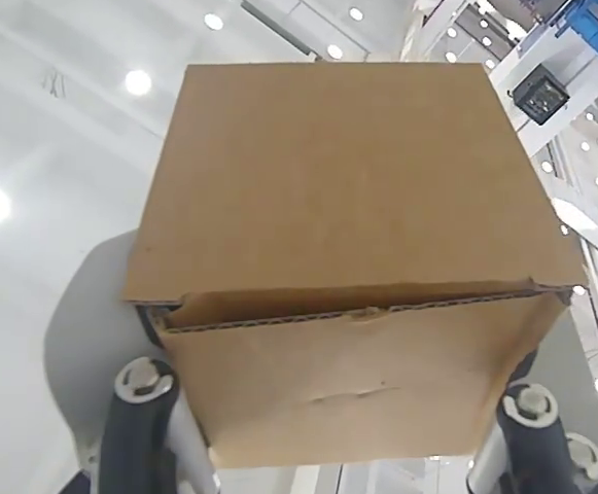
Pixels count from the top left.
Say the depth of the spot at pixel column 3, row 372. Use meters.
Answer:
Roughly 4.53 m.
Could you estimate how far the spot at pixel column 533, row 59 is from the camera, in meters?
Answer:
Roughly 6.80 m.
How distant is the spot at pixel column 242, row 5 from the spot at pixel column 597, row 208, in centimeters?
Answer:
Roughly 627 cm.
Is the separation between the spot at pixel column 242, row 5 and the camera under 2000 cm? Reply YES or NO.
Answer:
YES.
